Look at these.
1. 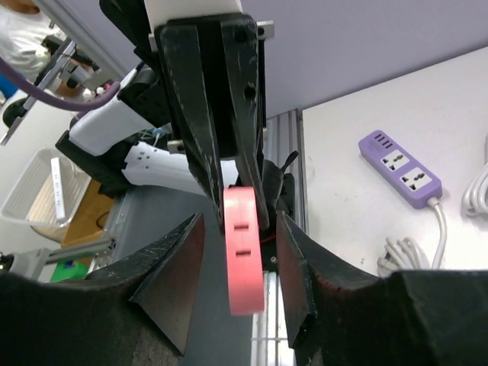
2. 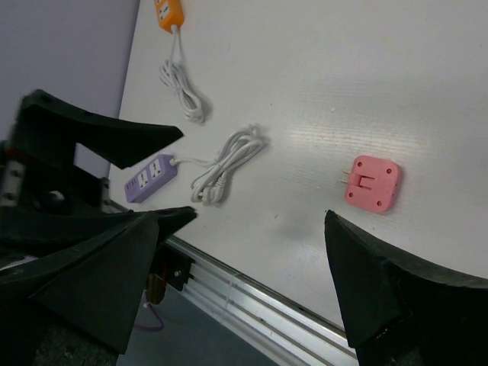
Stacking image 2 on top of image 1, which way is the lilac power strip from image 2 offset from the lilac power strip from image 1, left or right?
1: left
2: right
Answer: 1
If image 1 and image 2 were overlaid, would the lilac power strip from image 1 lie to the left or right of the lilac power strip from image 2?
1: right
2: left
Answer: 1
